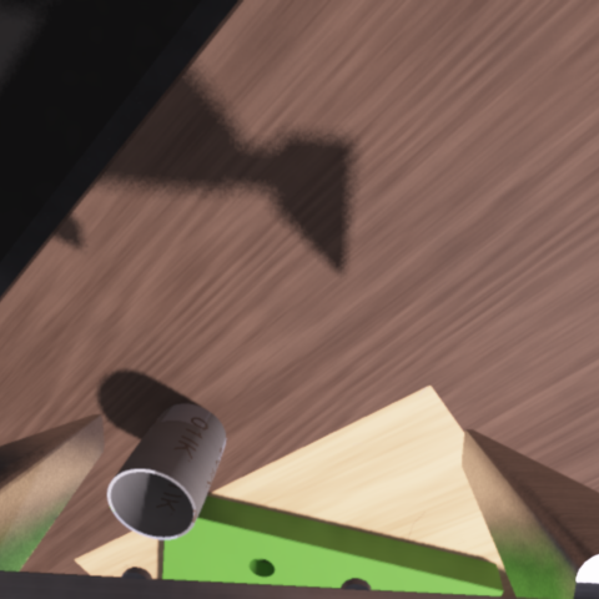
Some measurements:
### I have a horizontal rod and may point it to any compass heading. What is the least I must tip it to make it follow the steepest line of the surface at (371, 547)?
approximately 90°

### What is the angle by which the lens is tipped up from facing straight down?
approximately 25°

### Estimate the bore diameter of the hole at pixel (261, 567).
approximately 0.015 m

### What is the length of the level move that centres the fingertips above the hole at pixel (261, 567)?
approximately 0.147 m

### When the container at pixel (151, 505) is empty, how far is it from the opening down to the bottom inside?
approximately 0.041 m

